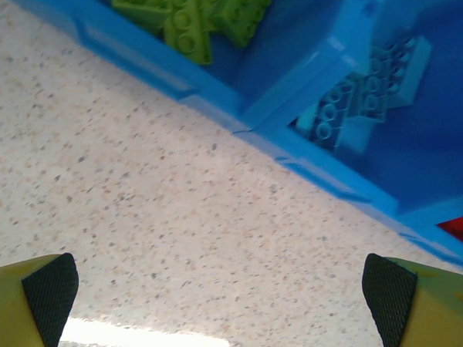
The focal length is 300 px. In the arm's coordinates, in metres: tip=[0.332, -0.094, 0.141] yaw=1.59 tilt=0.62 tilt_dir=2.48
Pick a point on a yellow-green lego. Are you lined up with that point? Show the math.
Yellow-green lego: at (241, 9)
Where the gripper would land, going straight down: (145, 209)
Offset right in the image ~ 0.062 m
Offset up in the image ~ 0.143 m
Image right, in the arm's axes = (cos(yaw), sin(yaw)) = (cos(1.59), sin(1.59)) = (-0.019, 1.000)
Image up, in the arm's axes = (-sin(yaw), cos(yaw)) = (-1.000, -0.019)
Move = offset right * image right + offset up * image up = 0.062 * (-0.019, 1.000) + 0.143 * (-1.000, -0.019) = (-0.144, 0.059) m
Goal = tip + move = (0.332, -0.094) + (-0.144, 0.059) = (0.188, -0.035) m
Length of the move = sqrt((-0.144)**2 + 0.059**2) = 0.156 m
Lined up (within 0.02 m)? 0.156 >= 0.02, so no
